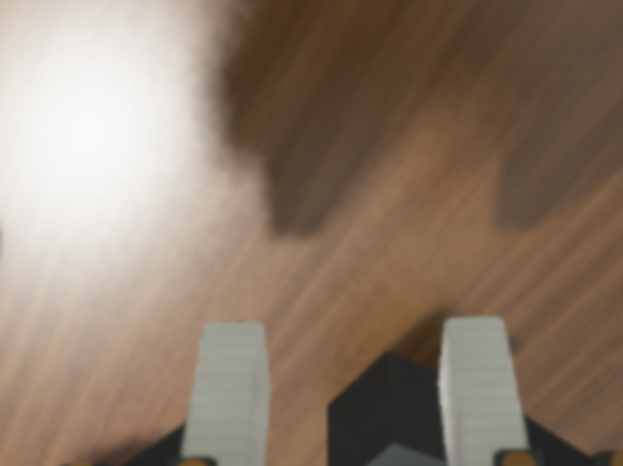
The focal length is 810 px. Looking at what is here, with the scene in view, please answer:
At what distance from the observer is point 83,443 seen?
19.7 cm

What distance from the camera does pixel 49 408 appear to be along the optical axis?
7.39 inches

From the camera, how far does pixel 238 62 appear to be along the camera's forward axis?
12.8cm

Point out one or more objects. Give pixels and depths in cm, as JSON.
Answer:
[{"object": "block", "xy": [388, 443], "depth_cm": 15.9}]

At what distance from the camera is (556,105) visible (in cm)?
13.2

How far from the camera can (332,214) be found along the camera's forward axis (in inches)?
5.86

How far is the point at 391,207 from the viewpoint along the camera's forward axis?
0.148m

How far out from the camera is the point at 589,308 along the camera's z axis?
0.166 metres
